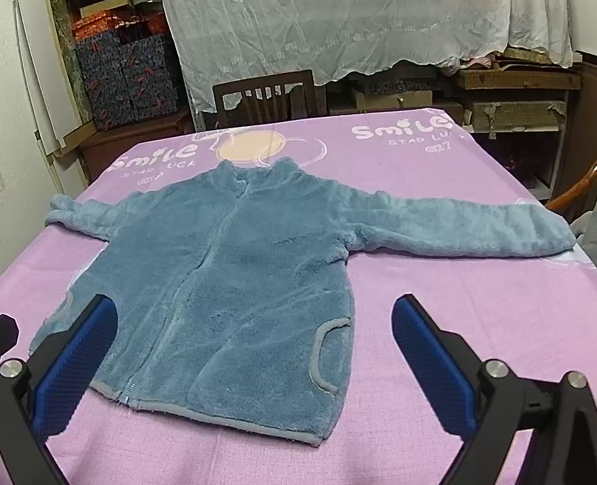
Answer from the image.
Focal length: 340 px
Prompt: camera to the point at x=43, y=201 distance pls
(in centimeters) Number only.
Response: 117.6

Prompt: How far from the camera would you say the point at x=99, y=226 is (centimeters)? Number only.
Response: 47.1

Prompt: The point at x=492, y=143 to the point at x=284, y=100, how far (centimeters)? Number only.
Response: 106.5

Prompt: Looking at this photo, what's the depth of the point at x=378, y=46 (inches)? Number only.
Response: 44.3

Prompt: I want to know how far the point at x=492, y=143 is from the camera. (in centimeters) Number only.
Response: 140.9

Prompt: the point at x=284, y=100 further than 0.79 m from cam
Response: Yes

